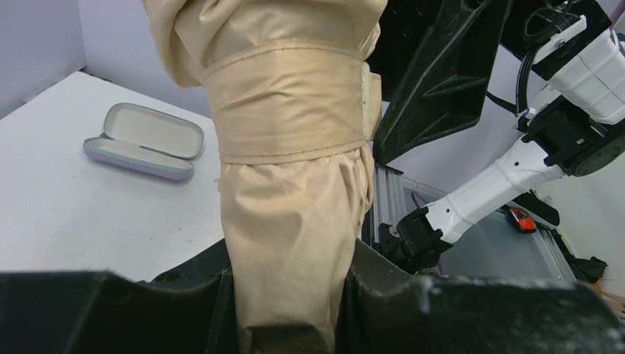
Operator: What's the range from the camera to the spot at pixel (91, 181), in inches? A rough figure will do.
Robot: About 21 inches from the camera.
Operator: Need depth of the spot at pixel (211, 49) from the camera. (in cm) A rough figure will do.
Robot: 8 centimetres or so.
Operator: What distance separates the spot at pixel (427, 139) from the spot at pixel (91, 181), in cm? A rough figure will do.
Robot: The distance is about 58 centimetres.
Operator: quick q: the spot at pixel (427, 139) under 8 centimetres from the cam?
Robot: No
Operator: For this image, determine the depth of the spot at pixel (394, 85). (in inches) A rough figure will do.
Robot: I'd estimate 8 inches.
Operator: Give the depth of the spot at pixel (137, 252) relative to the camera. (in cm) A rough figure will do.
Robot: About 49 centimetres.
